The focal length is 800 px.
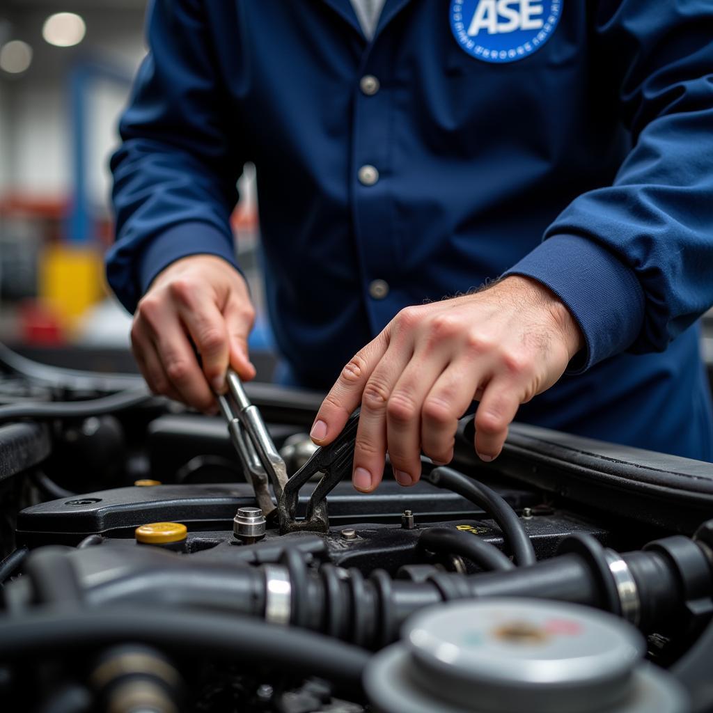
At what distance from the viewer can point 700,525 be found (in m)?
0.50

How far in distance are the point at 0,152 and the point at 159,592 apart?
13295 mm

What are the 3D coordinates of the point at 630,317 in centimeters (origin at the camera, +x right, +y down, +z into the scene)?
(24, -3, 69)

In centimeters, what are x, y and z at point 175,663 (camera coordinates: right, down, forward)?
(-8, 13, 35)

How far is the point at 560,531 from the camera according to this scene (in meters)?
0.58

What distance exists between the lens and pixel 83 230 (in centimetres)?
671

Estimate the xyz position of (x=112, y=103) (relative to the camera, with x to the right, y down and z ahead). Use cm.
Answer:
(-335, -348, 1101)

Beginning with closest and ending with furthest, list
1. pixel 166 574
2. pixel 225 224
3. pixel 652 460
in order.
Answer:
pixel 166 574, pixel 652 460, pixel 225 224

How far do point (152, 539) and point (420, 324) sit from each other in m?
0.23

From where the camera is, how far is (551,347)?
2.00 feet

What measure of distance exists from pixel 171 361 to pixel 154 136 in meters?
0.44

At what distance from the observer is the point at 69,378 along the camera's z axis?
1304 millimetres

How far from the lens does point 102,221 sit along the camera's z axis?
1057 cm

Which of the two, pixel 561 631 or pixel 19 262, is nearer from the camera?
pixel 561 631

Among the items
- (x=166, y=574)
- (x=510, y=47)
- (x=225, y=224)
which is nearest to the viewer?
(x=166, y=574)

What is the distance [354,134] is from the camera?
0.97 metres

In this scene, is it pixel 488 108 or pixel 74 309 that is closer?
pixel 488 108

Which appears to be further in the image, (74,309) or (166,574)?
(74,309)

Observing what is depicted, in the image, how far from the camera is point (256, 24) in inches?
39.4

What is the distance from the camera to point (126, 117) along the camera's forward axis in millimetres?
1152

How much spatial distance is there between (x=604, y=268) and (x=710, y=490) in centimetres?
23

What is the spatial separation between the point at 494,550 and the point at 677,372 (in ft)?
2.10

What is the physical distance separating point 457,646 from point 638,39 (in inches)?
28.3
